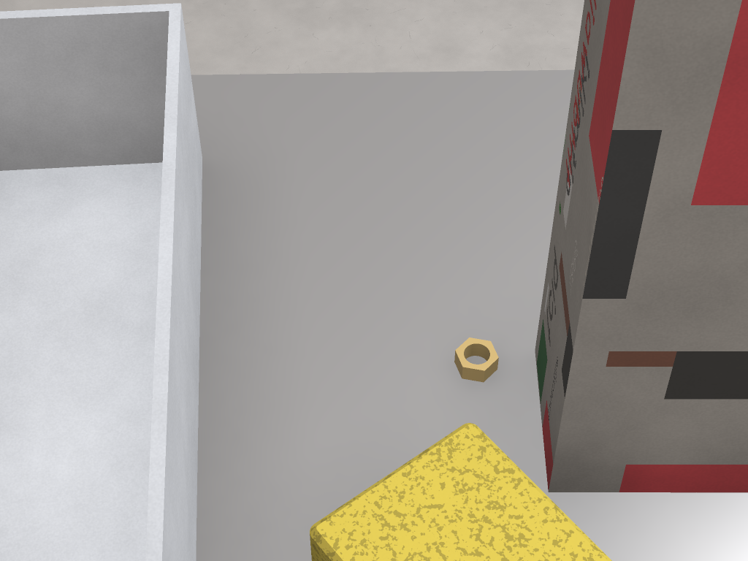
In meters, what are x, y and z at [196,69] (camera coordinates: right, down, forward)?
(-0.225, -0.267, 1.730)

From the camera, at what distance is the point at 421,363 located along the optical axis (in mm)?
464

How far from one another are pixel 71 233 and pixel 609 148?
0.25 m

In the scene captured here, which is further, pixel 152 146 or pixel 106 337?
pixel 152 146

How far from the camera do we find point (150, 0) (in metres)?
1.82

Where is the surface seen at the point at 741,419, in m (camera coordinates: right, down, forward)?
(0.108, 0.041, 0.400)

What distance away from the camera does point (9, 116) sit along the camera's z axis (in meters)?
0.50

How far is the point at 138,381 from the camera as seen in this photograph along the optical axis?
45.6 cm

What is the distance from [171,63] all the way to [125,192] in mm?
78

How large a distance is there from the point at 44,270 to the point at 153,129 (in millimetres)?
68

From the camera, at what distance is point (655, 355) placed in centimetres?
37.6

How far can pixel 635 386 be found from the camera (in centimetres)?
38.7

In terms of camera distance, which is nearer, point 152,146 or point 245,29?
point 152,146

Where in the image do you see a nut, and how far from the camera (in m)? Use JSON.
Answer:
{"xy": [479, 350], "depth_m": 0.464}

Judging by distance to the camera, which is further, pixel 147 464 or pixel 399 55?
pixel 399 55

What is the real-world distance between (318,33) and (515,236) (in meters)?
1.31

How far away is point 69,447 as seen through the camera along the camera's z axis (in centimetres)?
43.9

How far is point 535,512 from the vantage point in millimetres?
392
